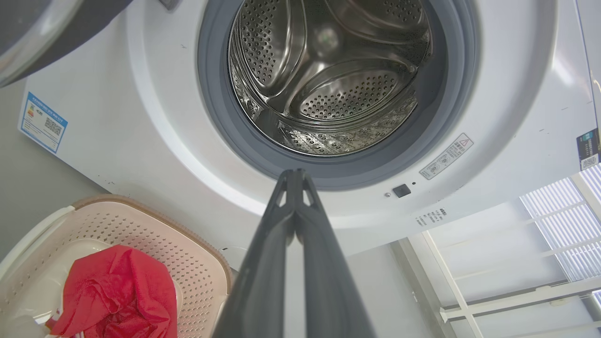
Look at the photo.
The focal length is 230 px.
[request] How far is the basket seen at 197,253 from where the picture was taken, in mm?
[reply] 439 mm, roughly.
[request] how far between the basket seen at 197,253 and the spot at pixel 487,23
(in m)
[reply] Best guess: 0.546 m.
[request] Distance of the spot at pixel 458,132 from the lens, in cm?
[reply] 30.9 cm from the camera.
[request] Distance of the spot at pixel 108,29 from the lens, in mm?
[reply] Approximately 266 mm.
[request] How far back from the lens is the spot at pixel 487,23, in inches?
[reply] 9.1 in or so.
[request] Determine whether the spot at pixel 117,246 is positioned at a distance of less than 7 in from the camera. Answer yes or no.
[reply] no
